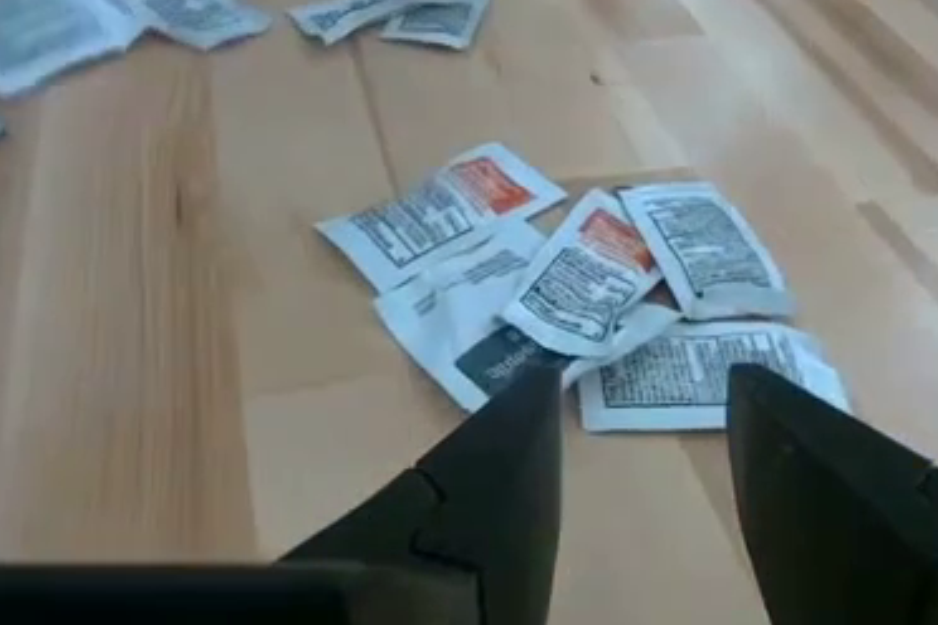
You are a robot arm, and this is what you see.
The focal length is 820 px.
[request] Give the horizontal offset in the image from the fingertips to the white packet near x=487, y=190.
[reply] 1.4 inches to the left.
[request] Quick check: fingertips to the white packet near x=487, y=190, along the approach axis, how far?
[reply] About 4.7 inches.
